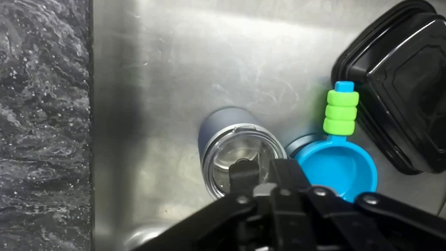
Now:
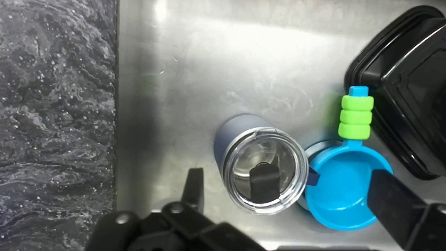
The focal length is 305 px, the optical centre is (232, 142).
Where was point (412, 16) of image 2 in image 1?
[402, 9]
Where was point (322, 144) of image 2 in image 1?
[308, 138]
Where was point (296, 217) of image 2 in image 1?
hidden
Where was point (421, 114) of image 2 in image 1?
[406, 111]
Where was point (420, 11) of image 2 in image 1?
[411, 4]
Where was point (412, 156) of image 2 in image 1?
[397, 151]
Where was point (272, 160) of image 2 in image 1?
[253, 156]
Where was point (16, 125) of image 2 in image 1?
out of view
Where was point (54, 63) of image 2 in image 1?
[26, 59]
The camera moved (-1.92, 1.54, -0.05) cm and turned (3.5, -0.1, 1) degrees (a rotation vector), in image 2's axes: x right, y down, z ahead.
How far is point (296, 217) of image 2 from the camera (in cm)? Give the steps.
Same point in image 1: hidden, so can't triangulate
Depth by eye ≈ 44.7 cm
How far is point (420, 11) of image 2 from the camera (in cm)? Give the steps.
Same point in image 1: (411, 4)
Lens distortion: small
Without the rotation = (411, 4) rotated by (-3.5, 0.1, -1) degrees = (405, 23)
Disparity in x = 405 - 420 = -15 px
Pixels from centre = 405 - 232 = 173 px
Depth = (focal length × move right - pixels from centre × move ahead) / disparity = (305 × (-1.92) - 173 × (-0.05)) / (-15) = (-585.6 - (-8.65)) / (-15) = -576.95 / (-15) = 38.5 cm
